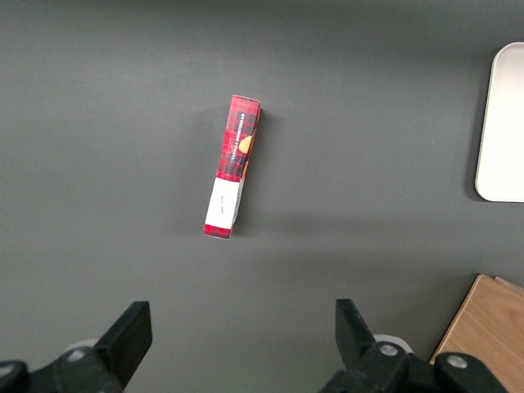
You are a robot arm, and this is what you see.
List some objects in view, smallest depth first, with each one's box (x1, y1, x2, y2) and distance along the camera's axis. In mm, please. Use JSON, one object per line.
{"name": "red plaid box", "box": [204, 96, 260, 239], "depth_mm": 442}
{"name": "white tray", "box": [476, 43, 524, 202], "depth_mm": 551}

